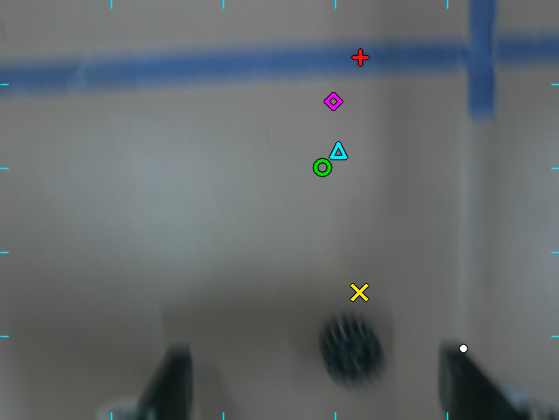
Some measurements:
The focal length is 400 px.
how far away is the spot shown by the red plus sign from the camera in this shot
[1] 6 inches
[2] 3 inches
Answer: 1
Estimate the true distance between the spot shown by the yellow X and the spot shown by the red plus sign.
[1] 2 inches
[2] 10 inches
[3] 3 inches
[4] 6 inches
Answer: 3
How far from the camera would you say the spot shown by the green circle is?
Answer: 6 inches
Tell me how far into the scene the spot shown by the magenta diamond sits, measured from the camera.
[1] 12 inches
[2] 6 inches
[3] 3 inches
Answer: 2
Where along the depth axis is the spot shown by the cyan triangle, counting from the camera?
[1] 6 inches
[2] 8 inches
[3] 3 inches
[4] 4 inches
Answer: 1
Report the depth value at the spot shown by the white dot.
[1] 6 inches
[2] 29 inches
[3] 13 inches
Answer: 1
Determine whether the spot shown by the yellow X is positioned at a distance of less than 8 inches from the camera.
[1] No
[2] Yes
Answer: 2
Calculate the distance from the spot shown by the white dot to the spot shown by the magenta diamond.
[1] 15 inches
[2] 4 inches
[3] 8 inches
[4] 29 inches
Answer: 2
